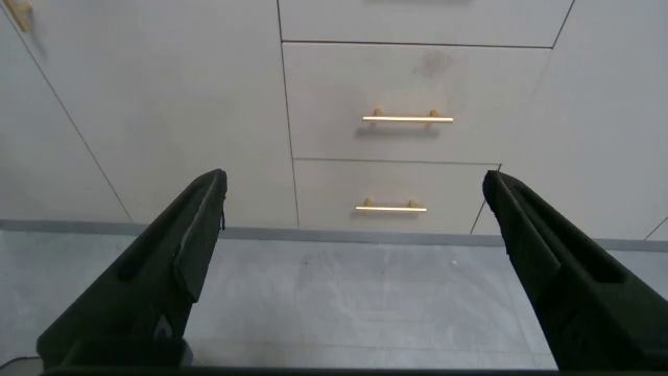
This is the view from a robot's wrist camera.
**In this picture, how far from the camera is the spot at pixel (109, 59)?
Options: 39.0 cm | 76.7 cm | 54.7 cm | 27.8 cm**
54.7 cm

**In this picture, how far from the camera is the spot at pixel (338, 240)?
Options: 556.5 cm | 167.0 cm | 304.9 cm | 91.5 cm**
91.5 cm

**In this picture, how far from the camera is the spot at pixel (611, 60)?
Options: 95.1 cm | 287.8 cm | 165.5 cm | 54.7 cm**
54.7 cm

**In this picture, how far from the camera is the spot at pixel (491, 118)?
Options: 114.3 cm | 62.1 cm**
62.1 cm

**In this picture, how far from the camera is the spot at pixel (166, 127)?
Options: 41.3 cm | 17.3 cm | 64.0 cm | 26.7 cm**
64.0 cm

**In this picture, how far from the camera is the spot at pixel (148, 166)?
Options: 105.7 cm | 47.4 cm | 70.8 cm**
70.8 cm

